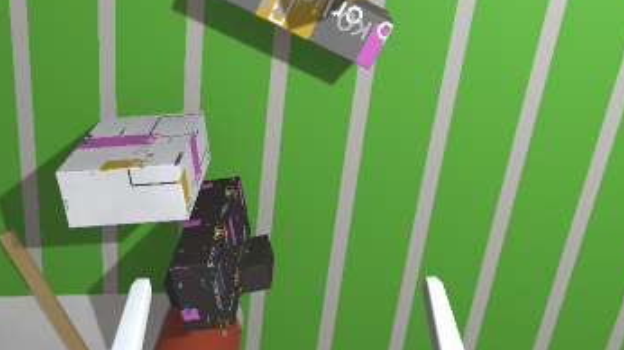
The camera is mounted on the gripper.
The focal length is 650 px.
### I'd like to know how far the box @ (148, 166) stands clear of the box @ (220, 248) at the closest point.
~16 mm

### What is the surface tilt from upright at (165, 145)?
~0 deg

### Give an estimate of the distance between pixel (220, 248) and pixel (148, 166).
~59 mm

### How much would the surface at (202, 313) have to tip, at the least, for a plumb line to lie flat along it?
~90 deg

